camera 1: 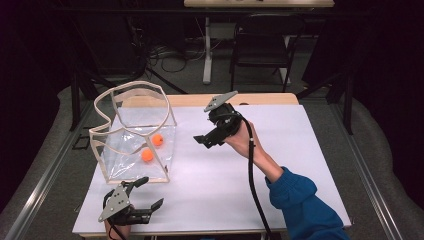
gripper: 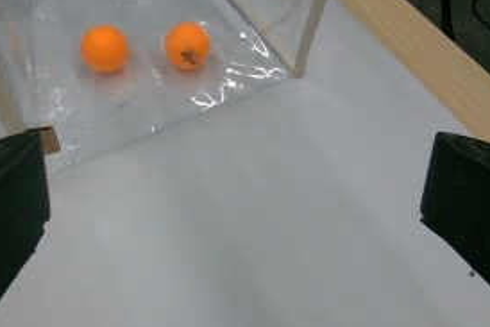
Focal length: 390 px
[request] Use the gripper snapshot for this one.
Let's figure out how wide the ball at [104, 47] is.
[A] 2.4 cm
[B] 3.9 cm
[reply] [B] 3.9 cm
